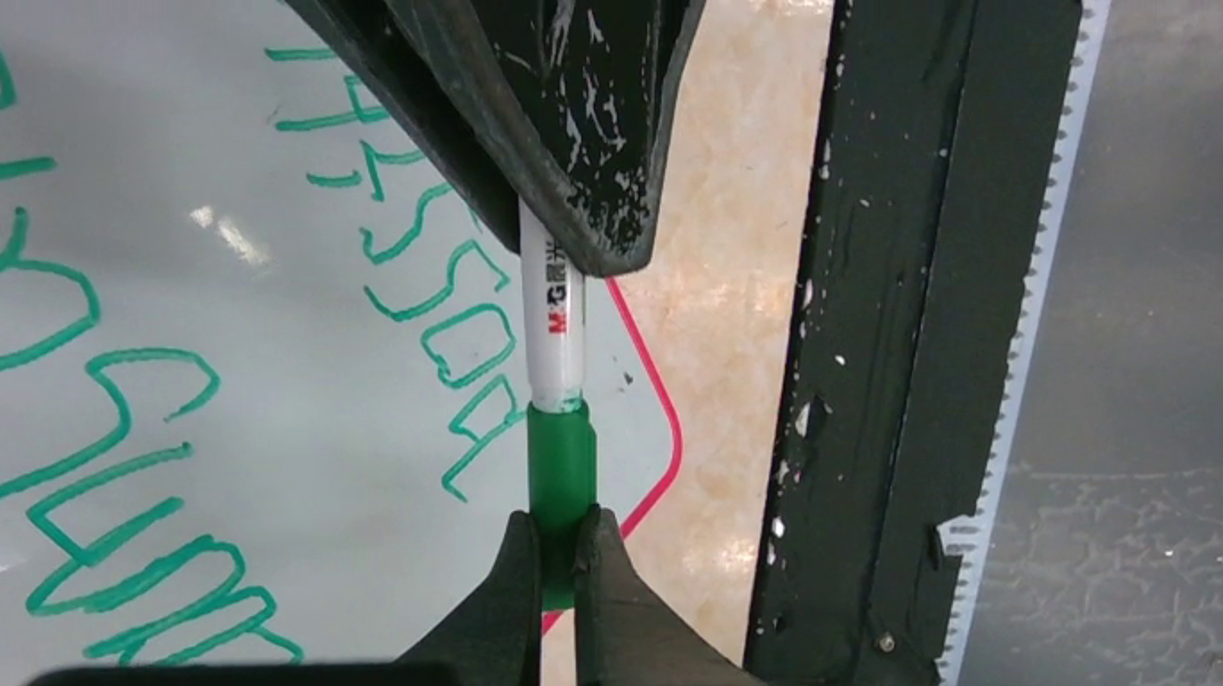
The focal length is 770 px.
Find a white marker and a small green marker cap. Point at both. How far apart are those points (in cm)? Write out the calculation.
White marker: pixel (551, 277), depth ≈ 12.2 cm
Small green marker cap: pixel (562, 436), depth ≈ 13.4 cm
Difference in the image plane ≈ 2.5 cm
Depth difference = 13.4 − 12.2 = 1.2 cm
Total distance = √(difference in the image plane² + depth difference²) = √(2.5² + 1.2²) = 2.8 cm
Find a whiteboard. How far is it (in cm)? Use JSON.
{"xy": [161, 388], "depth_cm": 20.8}
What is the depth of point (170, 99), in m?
0.219
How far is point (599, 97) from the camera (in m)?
0.104
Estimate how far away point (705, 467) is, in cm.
40.9
